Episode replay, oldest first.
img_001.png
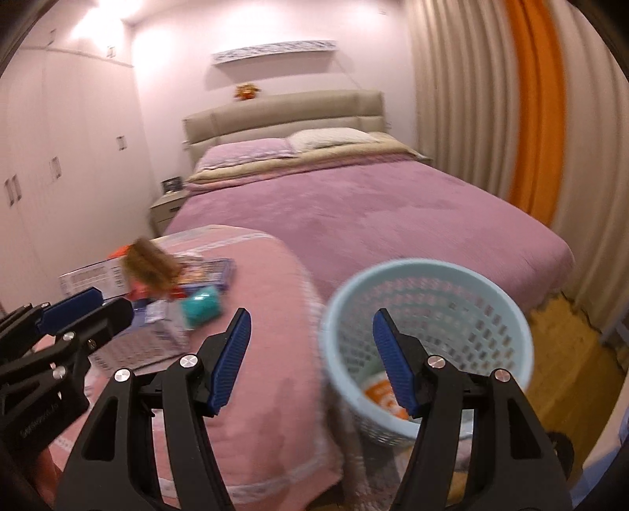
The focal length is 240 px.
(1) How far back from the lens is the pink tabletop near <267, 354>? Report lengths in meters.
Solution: 0.22 m.
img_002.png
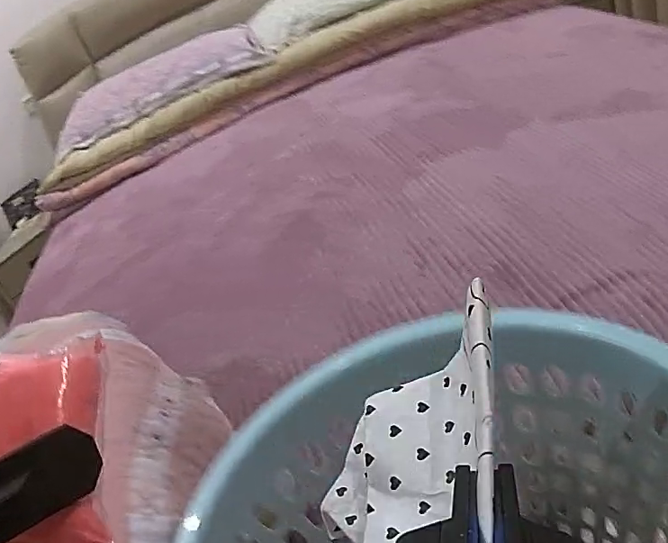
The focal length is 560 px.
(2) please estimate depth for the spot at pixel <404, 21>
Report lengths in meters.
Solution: 1.53 m.
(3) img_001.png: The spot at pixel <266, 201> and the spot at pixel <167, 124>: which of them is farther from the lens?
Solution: The spot at pixel <167, 124>.
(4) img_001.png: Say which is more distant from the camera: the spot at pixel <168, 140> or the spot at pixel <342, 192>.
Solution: The spot at pixel <168, 140>.
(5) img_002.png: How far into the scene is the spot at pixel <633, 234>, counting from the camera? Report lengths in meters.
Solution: 0.54 m.
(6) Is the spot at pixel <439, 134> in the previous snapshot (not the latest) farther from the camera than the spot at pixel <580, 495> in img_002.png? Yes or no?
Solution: Yes.
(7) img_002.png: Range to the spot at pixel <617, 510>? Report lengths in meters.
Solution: 0.27 m.
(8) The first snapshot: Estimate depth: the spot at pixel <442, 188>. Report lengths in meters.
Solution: 1.12 m.
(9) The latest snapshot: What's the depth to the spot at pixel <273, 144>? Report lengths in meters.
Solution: 1.21 m.
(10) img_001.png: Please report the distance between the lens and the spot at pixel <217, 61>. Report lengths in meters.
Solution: 1.53 m.
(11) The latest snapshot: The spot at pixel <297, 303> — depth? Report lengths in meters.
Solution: 0.67 m.
